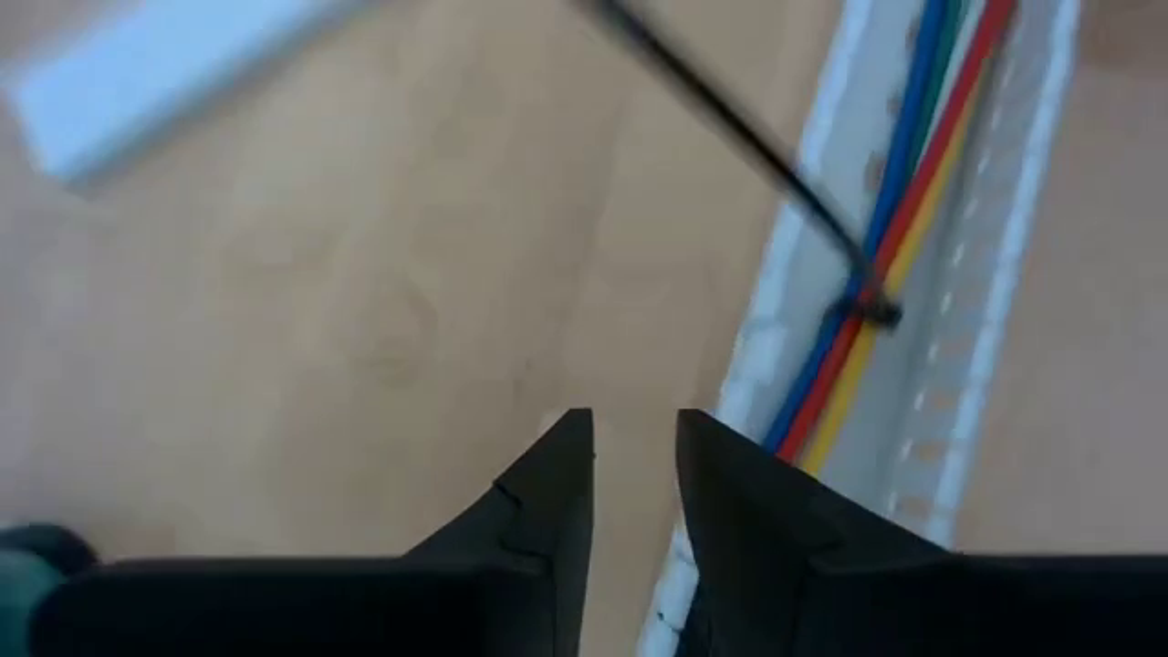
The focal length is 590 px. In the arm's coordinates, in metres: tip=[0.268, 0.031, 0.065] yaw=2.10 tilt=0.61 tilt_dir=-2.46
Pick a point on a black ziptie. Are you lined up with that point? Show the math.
Black ziptie: at (873, 305)
Going straight down, the gripper lands at: (647, 453)
Gap right in the image: about 0.066 m
Gap up in the image: about 0.040 m
Image right, in the arm's axes = (cos(yaw), sin(yaw)) = (cos(2.10), sin(2.10)) = (-0.505, 0.863)
Image up, in the arm's axes = (-sin(yaw), cos(yaw)) = (-0.863, -0.505)
Move = gap right * image right + gap up * image up = 0.066 * (-0.505, 0.863) + 0.040 * (-0.863, -0.505) = (-0.068, 0.037) m
Goal = tip + move = (0.268, 0.031) + (-0.068, 0.037) = (0.200, 0.068) m
Length of the move = sqrt((-0.068)^2 + 0.037^2) = 0.077 m
Lined up (within 0.02 m)? 0.077 >= 0.02, so no
